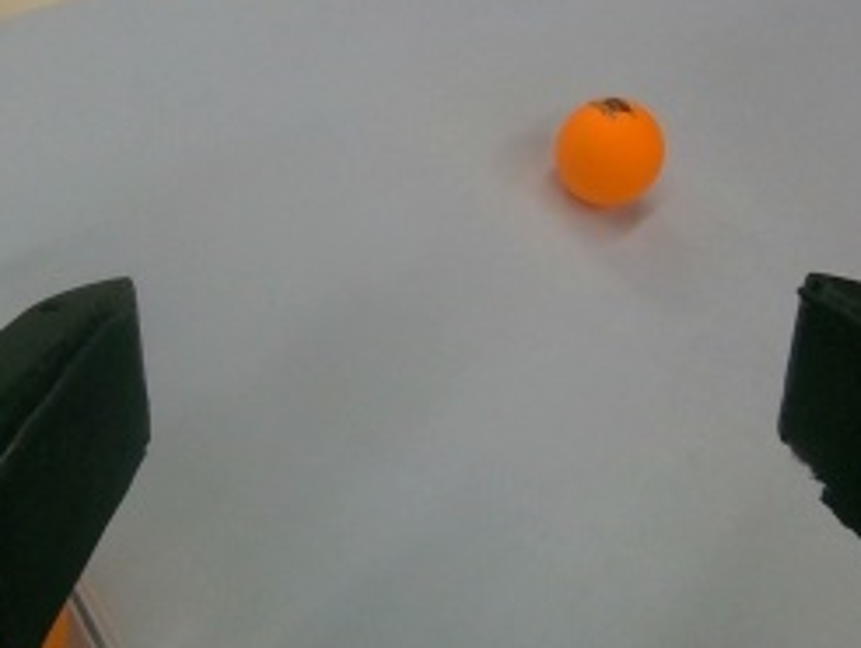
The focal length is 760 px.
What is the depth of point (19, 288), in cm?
23.7
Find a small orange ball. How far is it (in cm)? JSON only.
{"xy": [607, 148], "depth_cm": 27.0}
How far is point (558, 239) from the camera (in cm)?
28.4
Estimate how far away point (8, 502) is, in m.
0.066
